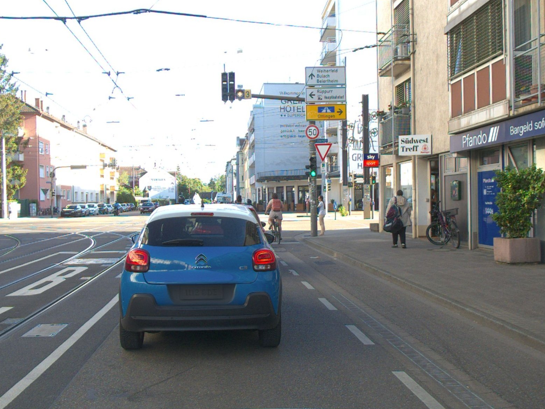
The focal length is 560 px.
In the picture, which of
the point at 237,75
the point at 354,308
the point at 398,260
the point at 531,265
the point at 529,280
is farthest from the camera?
the point at 237,75

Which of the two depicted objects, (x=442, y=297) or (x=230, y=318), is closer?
(x=230, y=318)

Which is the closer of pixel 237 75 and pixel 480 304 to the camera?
pixel 480 304

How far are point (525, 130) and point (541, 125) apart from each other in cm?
56

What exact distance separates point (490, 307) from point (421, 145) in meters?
10.8

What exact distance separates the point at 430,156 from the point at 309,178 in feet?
157

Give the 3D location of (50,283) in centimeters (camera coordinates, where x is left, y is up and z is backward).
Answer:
(414, -140, -1047)

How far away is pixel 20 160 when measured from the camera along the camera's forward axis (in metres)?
66.8

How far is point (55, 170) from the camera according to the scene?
74943mm

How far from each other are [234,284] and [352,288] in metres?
5.11

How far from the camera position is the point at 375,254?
1469cm

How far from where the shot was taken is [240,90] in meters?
23.0

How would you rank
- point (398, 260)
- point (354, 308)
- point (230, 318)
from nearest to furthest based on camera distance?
point (230, 318), point (354, 308), point (398, 260)

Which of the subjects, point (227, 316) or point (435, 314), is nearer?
point (227, 316)

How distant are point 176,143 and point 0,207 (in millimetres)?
26330

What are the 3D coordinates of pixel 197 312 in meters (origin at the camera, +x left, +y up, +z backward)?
(0.73, -0.99, -5.46)

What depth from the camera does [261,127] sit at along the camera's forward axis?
74.1 metres

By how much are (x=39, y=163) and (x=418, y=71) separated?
59.9 meters

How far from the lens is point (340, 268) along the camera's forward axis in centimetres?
1290

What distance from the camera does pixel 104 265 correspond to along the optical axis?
13.4 metres

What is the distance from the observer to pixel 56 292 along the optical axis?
31.6 ft

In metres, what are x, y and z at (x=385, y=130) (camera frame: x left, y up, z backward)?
(-4.12, 2.57, -20.68)

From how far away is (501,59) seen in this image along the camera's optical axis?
12233mm
